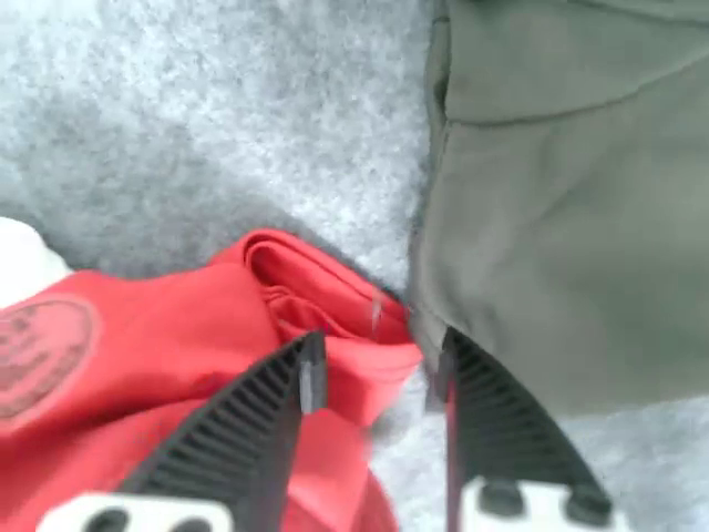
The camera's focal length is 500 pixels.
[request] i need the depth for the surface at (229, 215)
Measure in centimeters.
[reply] Roughly 16.6 cm from the viewpoint.
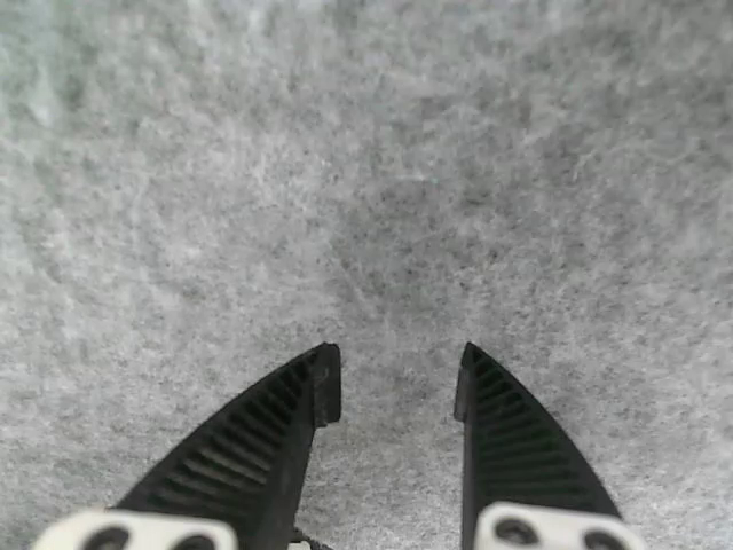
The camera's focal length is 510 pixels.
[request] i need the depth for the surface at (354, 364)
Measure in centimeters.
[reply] Roughly 13.1 cm from the viewpoint.
